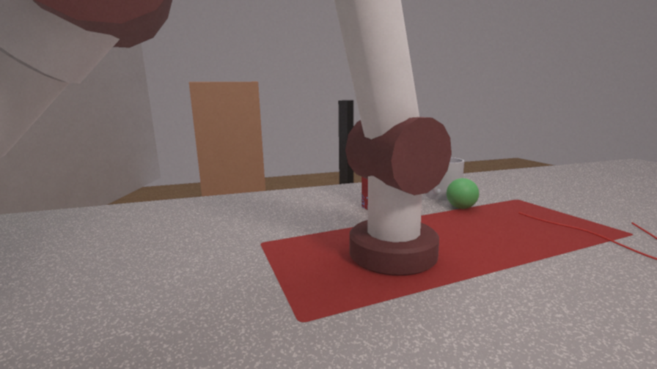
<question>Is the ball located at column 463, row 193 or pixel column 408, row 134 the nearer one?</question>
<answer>pixel column 408, row 134</answer>
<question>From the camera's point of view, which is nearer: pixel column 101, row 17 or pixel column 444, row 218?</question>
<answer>pixel column 101, row 17</answer>
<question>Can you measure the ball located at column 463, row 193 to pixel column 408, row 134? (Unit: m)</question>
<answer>0.303 m</answer>
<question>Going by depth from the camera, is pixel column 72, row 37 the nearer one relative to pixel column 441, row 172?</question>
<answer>yes</answer>
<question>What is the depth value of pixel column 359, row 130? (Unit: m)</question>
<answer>0.428 m</answer>
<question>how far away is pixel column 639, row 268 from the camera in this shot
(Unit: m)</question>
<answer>0.415 m</answer>
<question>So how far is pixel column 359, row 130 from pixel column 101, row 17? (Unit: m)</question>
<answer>0.296 m</answer>
